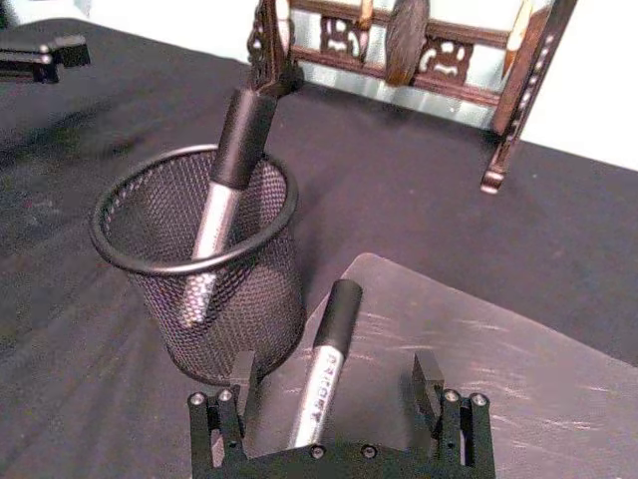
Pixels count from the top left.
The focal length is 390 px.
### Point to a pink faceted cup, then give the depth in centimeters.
Not in the image

